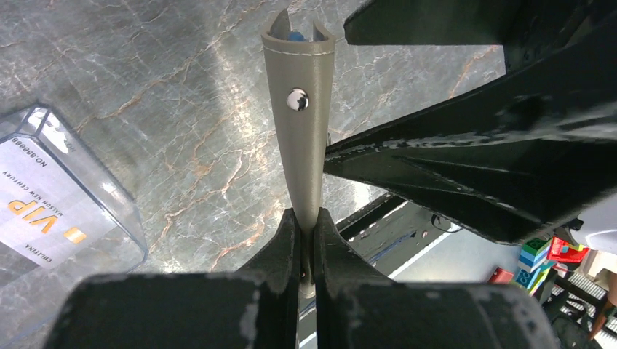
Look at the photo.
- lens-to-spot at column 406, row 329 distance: 1.2 inches.
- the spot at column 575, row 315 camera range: 124.6 inches.
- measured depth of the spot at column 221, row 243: 11.5 inches.
